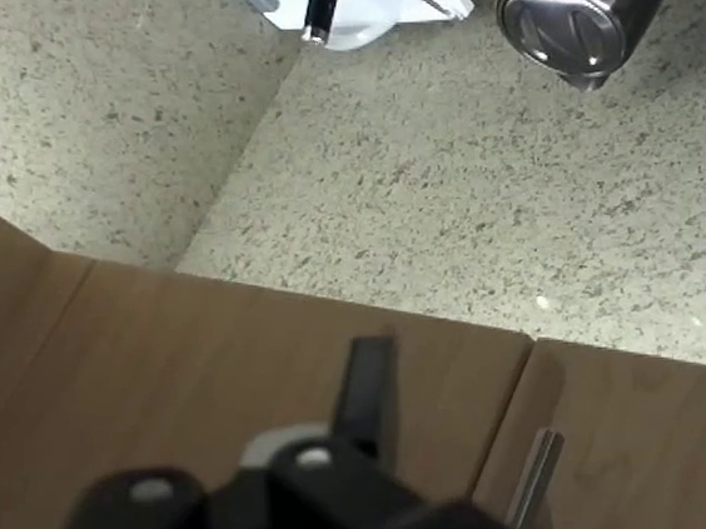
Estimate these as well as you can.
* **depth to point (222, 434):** 49.2cm
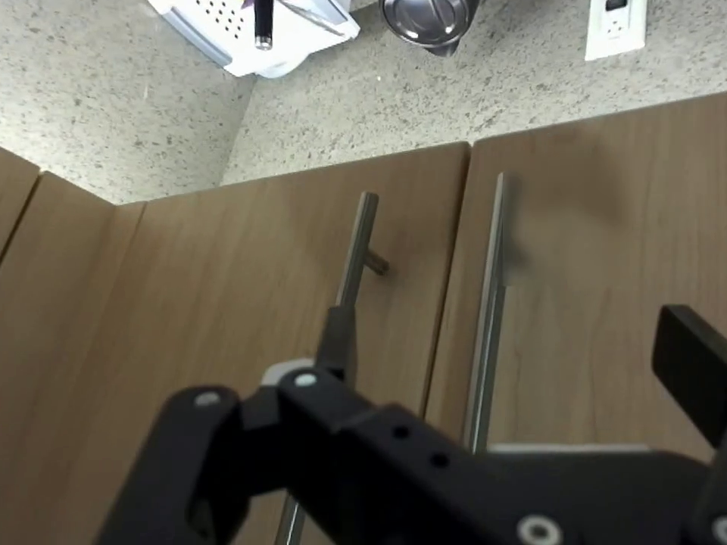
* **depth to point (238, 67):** 107.1cm
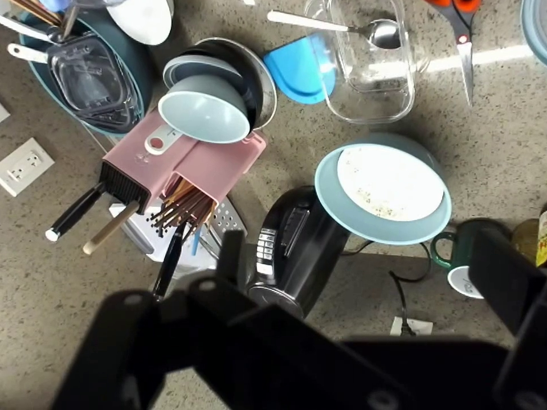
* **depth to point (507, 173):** 64.9cm
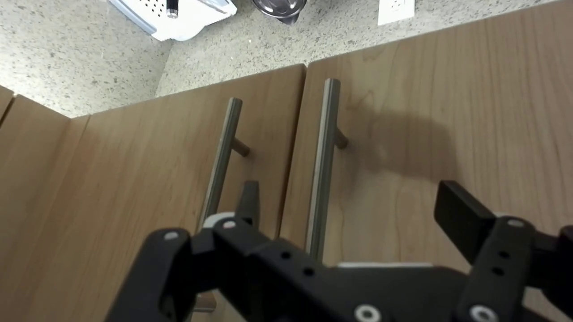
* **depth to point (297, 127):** 27.4cm
